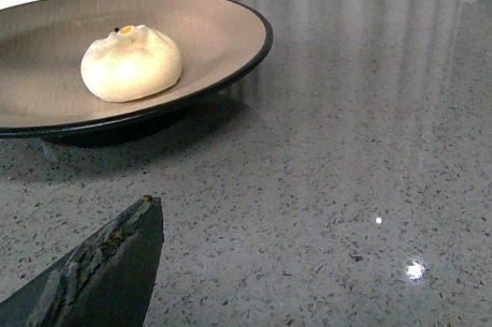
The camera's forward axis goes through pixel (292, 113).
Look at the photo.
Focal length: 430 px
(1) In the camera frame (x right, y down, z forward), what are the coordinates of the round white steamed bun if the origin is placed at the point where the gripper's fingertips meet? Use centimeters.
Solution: (-10.1, -5.1, 14.9)
